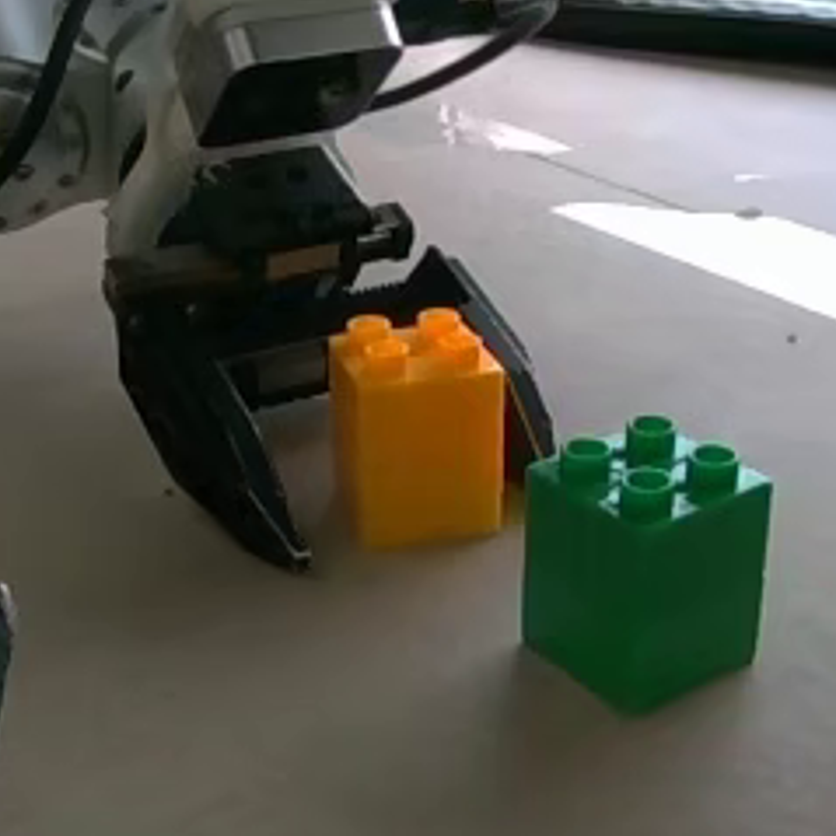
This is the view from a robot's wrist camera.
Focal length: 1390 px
Let's figure out how wide the green cube is. A rough figure will do. Say it as you would aloud.
=> four centimetres
Estimate the camera's range to the green cube. A rough figure will do. Say it as you would aloud.
=> twenty-three centimetres
